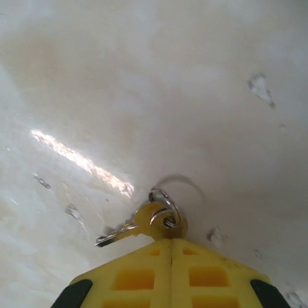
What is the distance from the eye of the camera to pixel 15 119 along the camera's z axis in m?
0.096

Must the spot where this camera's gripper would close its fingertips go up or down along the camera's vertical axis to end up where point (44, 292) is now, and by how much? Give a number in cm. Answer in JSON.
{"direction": "down", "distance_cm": 2.3}

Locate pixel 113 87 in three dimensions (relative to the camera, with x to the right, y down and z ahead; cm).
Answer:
(-1.4, -2.2, 8.6)

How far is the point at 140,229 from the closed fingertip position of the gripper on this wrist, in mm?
15

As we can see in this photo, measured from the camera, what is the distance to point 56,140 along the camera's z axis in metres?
0.094

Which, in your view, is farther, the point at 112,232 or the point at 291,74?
the point at 112,232

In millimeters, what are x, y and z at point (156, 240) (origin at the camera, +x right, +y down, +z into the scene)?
(1, 32, 93)

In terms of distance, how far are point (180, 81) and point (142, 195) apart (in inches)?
1.65

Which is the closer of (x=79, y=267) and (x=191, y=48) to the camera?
(x=191, y=48)

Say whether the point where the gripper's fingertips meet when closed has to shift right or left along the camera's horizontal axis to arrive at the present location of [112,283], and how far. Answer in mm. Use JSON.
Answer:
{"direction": "left", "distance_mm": 18}

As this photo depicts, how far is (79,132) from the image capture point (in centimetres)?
9.2

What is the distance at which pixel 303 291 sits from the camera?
3.48 inches

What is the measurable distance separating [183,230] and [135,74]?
0.188 feet

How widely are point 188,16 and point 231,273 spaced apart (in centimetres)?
7.6

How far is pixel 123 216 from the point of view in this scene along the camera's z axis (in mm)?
96

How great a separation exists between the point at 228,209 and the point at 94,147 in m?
0.052

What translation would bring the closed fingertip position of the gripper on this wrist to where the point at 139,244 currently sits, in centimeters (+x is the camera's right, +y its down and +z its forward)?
(-1.3, -0.2, 0.4)

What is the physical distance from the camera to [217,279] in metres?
0.070

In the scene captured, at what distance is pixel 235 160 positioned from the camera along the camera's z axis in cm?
8.4

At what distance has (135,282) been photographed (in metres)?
0.073

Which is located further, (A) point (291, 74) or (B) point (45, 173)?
(B) point (45, 173)

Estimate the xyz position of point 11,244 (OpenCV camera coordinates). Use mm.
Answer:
(-59, 38, 107)

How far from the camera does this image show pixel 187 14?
7.7 cm

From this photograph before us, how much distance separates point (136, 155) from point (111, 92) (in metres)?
0.023

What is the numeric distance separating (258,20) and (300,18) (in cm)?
1.2
